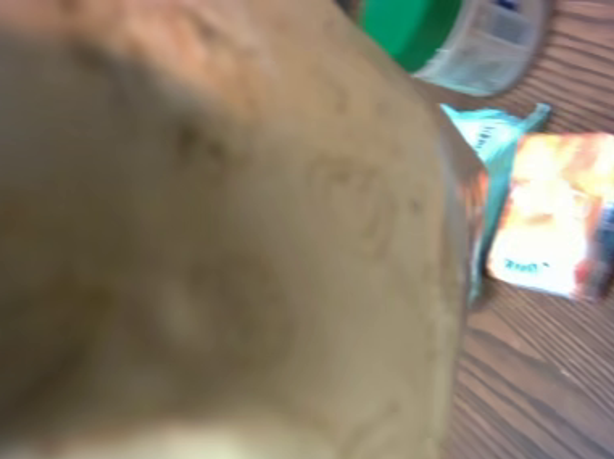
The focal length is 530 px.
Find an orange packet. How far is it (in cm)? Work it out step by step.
Position in the image: (561, 232)
Endpoints: (545, 290), (587, 135)
Span in the image = sqrt((587 - 545)**2 + (290 - 135)**2) = 161 px
Actual span ~ 7.3 cm
Distance = focal length * actual span / span in the image = 530 * 7.3 / 161 = 24.0 cm
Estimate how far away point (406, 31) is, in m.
0.271
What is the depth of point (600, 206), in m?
0.230
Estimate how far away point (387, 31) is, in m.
0.285
